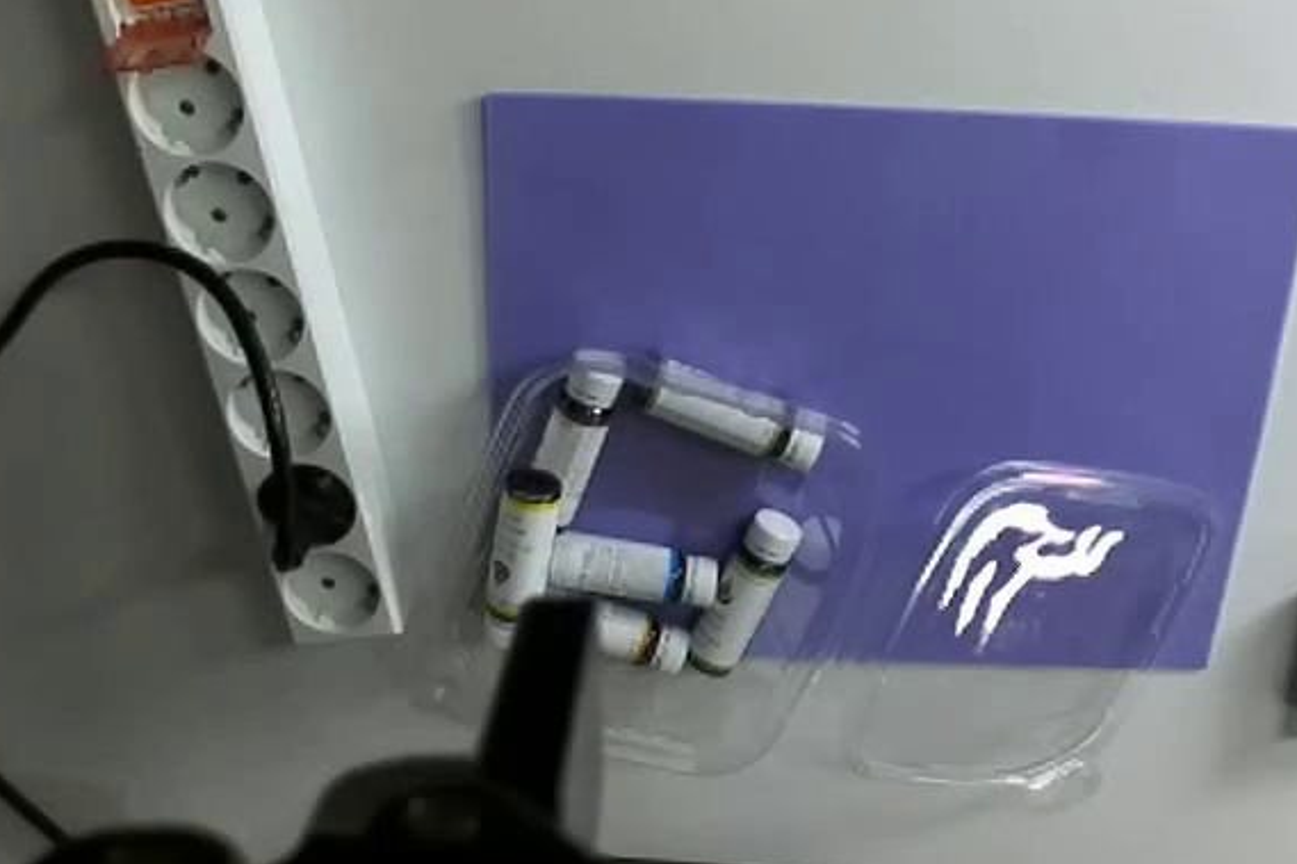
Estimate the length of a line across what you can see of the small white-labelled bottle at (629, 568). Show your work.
Real size ~ 7.3 cm
Opposite edges: (550, 559), (719, 580)
Size in pixels = sqrt((719 - 550)**2 + (580 - 559)**2) = 170 px
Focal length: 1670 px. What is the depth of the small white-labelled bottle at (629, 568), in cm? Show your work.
Depth = focal length * real size / size in pixels = 1670 * 7.3 / 170 = 71.7 cm
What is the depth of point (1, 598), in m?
0.741
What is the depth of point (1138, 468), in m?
0.722
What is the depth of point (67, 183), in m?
0.647
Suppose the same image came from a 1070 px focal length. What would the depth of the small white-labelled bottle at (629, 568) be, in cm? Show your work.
Depth = focal length * real size / size in pixels = 1070 * 7.3 / 170 = 45.9 cm
